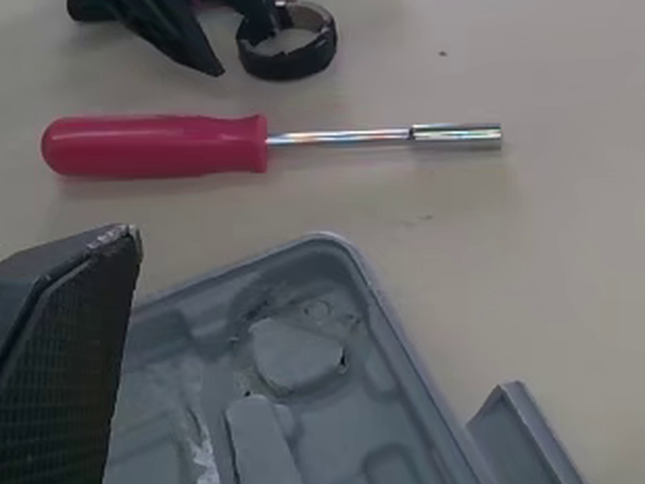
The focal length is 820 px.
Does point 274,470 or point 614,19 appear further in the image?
point 614,19

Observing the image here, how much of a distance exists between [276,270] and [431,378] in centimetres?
6.1

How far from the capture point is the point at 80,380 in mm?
82

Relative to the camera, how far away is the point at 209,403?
0.816 feet

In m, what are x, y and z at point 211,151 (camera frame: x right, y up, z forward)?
(-0.041, 0.034, 0.305)

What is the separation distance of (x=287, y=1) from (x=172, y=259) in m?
0.135

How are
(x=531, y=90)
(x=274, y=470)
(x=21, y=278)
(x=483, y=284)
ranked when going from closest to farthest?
1. (x=21, y=278)
2. (x=274, y=470)
3. (x=483, y=284)
4. (x=531, y=90)

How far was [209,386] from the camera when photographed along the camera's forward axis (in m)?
0.252

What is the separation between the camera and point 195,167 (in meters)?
0.309

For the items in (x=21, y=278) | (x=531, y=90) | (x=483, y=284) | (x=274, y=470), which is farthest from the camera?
(x=531, y=90)

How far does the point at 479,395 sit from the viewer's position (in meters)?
0.245

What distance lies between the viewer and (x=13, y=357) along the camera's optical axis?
0.068 meters

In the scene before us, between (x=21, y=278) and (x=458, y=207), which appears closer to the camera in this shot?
(x=21, y=278)

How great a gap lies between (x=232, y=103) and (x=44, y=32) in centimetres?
11.2

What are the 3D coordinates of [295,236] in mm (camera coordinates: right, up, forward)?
(-10, 2, 290)

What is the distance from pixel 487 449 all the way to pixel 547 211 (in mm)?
97

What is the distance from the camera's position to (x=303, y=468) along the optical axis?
0.231 m

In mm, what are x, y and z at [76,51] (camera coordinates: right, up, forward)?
(-112, 87, 369)

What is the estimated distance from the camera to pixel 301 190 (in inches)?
11.92

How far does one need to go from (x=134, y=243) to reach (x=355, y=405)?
0.489 ft

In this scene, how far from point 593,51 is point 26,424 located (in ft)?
1.005

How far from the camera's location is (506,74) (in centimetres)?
32.7

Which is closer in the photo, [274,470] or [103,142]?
[274,470]
